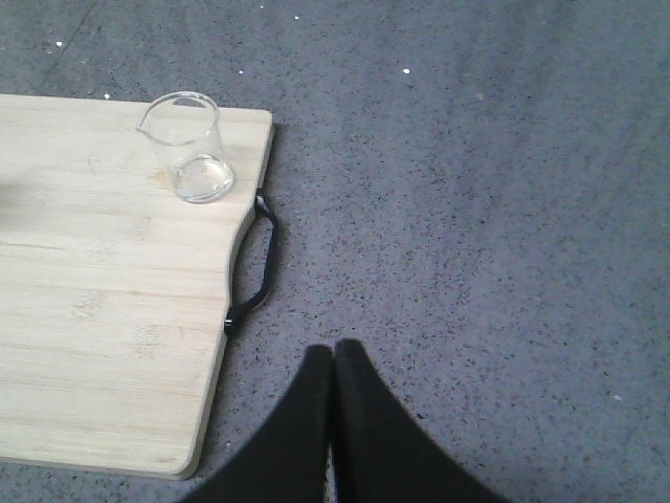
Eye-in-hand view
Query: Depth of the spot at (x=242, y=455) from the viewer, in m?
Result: 0.072 meters.
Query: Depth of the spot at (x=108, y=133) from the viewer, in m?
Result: 0.399 meters.
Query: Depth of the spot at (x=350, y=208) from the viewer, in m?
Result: 0.379 meters.
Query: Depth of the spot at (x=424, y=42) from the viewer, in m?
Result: 0.503 meters.
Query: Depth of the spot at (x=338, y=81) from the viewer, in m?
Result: 0.467 meters.
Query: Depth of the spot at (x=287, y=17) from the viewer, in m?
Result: 0.526 meters.
